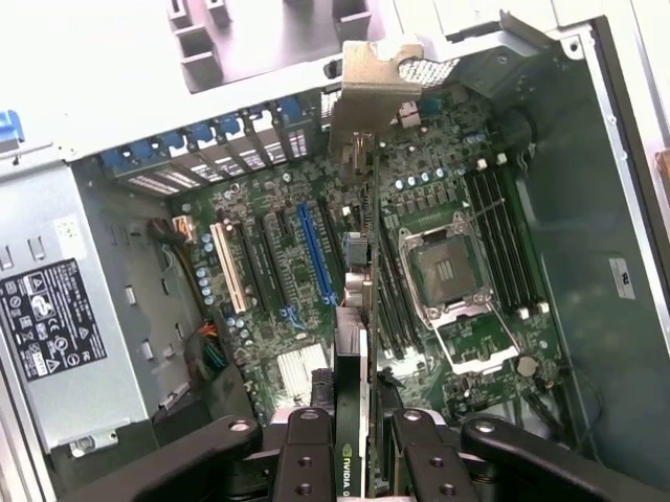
- Any idea how wide the CPU socket is in millimeters?
- 76 mm
- In three-dimensional space, how far apart are the motherboard at <468, 339> and the CPU socket at <441, 258> in millimeters?
- 84 mm
- what depth is the CPU socket at
(in millimeters)
- 399 mm
